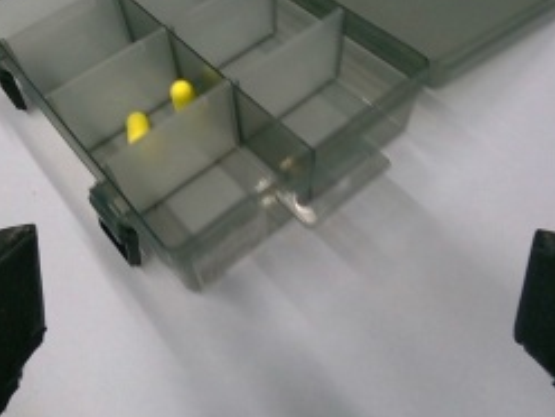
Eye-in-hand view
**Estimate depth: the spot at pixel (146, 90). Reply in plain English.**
In this image, the depth of the spot at pixel (146, 90) is roughly 23.2cm.

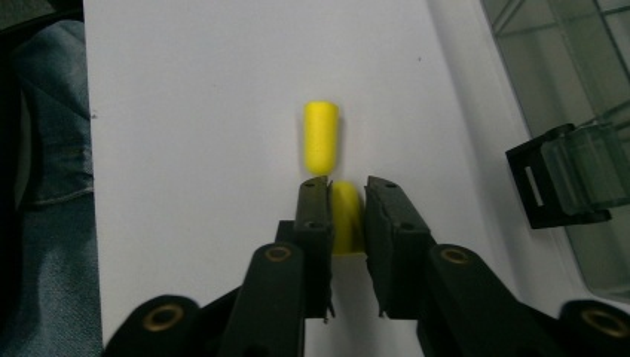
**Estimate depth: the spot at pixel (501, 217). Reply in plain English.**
In this image, the depth of the spot at pixel (501, 217) is roughly 10.9cm.

